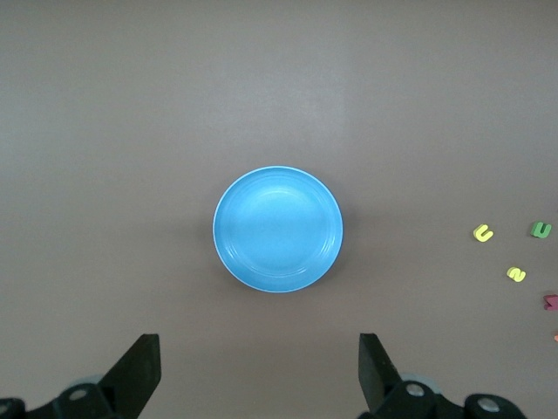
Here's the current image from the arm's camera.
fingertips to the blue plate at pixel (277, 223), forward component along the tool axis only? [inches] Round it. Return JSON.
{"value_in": 15}

